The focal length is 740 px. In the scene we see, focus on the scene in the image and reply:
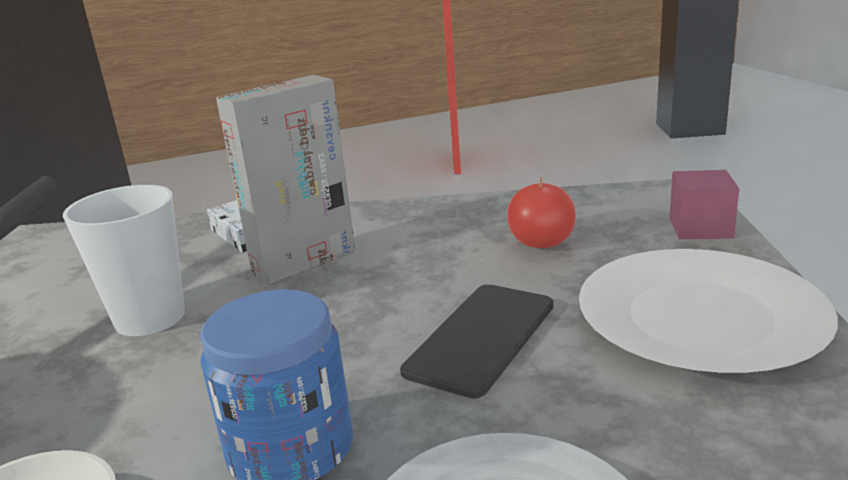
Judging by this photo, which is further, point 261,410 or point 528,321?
point 528,321

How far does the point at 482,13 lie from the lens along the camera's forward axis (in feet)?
14.149

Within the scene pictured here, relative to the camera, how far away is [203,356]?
1.509ft

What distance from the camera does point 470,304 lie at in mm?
644

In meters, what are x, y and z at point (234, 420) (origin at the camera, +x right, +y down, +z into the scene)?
(-0.114, 0.109, 0.445)

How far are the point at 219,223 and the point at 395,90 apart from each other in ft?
11.801

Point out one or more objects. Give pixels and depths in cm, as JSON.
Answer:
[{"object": "phone", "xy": [477, 341], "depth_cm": 59.0}, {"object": "block", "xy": [703, 204], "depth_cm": 72.5}]

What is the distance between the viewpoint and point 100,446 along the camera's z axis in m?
0.522

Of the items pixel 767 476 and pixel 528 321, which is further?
pixel 528 321

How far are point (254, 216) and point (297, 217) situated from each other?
4.6cm

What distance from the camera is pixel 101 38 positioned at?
372.8 cm

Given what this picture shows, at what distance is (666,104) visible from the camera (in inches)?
145.64

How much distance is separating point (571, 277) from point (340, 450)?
304mm

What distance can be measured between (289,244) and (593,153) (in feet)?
9.953

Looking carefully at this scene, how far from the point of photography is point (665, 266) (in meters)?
0.672

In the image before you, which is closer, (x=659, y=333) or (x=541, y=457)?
(x=541, y=457)

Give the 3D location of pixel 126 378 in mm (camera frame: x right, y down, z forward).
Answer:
(-241, 112, 598)

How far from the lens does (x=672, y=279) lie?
0.661 meters
